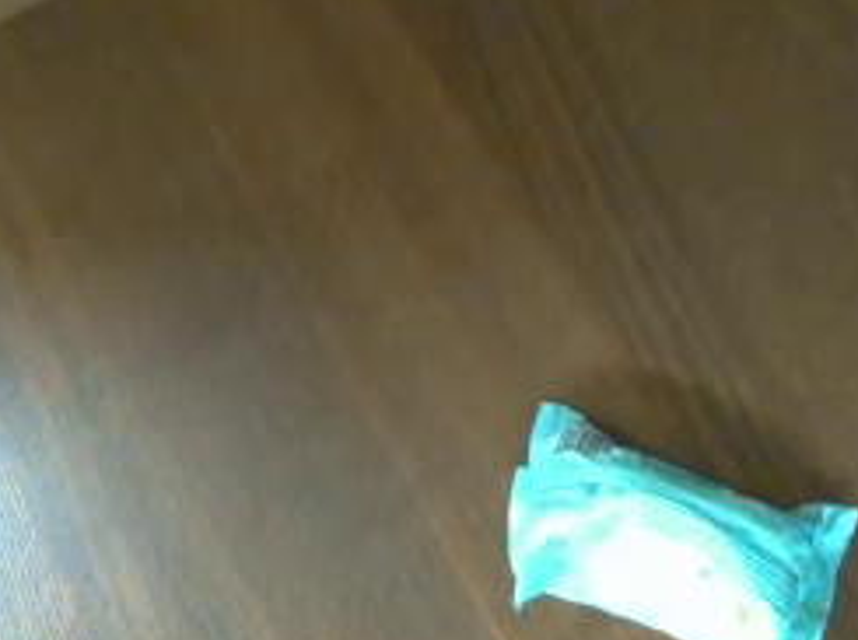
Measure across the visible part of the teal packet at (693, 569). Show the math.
True span ≈ 11.4 cm
Edges: (509, 505), (826, 615)
Span in pixels = √((826 - 509)² + (615 - 505)²) = 336 px
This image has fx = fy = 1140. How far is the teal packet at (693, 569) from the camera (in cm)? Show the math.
Depth = focal length × true span / span in pixels = 1140 × 11.4 / 336 = 38.7 cm
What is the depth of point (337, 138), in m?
0.50
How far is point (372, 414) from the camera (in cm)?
45.6
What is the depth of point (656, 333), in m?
0.46
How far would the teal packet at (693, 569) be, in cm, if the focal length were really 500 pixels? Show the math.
Depth = focal length × true span / span in pixels = 500 × 11.4 / 336 = 17.0 cm
